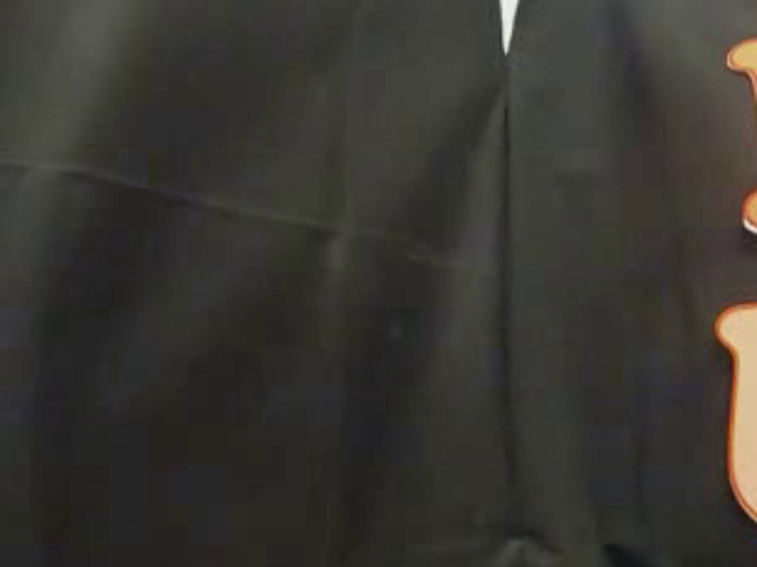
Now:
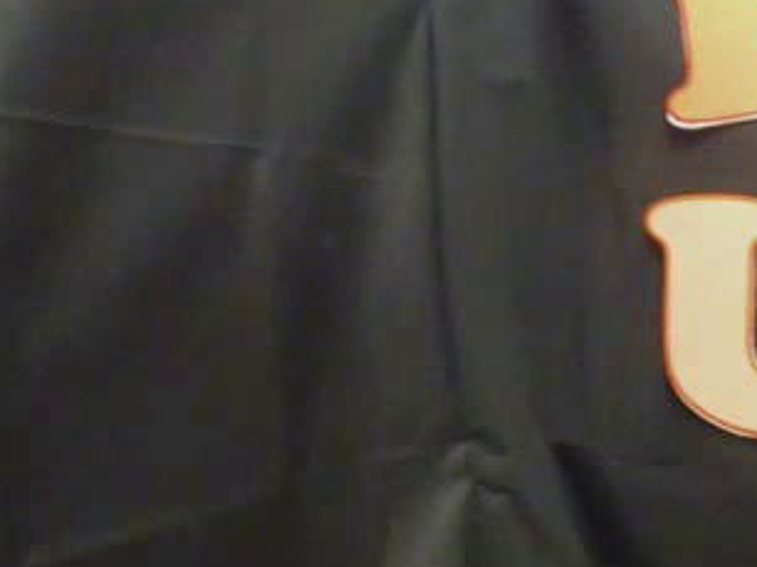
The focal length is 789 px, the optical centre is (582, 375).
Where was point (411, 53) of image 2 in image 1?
[487, 139]
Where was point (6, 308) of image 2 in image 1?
[71, 373]
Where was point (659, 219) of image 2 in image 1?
[730, 326]
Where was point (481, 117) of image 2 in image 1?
[553, 207]
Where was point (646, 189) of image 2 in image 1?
[718, 294]
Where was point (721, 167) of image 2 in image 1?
out of view
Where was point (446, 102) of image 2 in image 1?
[519, 190]
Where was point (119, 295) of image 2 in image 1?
[188, 369]
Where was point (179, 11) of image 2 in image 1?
[265, 80]
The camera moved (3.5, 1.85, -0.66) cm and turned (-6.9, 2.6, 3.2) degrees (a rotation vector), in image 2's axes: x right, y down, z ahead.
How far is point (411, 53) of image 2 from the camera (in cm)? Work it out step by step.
Same point in image 1: (487, 139)
Lens distortion: too large to triangulate
Depth by eye ≈ 103.8 cm
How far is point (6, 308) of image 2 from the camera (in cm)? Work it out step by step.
Same point in image 1: (71, 373)
Lens distortion: too large to triangulate
Depth by eye ≈ 46.5 cm
